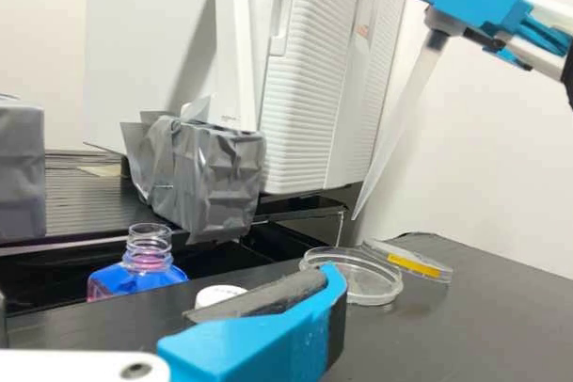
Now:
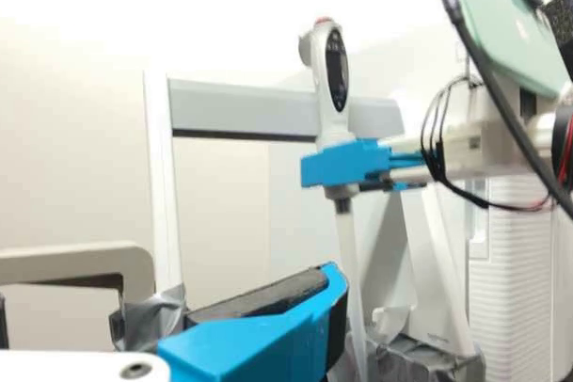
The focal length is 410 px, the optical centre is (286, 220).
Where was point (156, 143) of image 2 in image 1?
out of view
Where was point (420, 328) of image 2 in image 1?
[216, 113]
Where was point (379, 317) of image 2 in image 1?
[185, 110]
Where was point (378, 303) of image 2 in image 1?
[187, 99]
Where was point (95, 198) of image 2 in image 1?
out of view
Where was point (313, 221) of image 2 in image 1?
[134, 15]
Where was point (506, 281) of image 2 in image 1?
[296, 77]
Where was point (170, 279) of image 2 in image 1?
out of view
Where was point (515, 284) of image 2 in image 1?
[303, 84]
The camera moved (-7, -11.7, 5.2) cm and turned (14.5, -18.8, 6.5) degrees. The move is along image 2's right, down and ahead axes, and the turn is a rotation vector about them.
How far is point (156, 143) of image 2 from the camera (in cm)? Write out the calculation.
In image 1: out of view, so can't triangulate
Estimated depth ≈ 35.4 cm
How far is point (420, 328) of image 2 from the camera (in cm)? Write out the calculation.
In image 1: (216, 113)
Lens distortion: small
Without the rotation = (216, 113) rotated by (-14.5, 18.8, -6.5) degrees = (347, 221)
Disparity in y = 221 − 328 = -107 px
Pixels from centre = 221 − 220 = 1 px
Depth = (focal length × move down − pixels from centre × move ahead) ÷ disparity = (410 × (-11.7) − 1 × 5.2) ÷ (-107) = (-4797 − 5.2) ÷ (-107) = -4802.2 ÷ (-107) = 44.9 cm
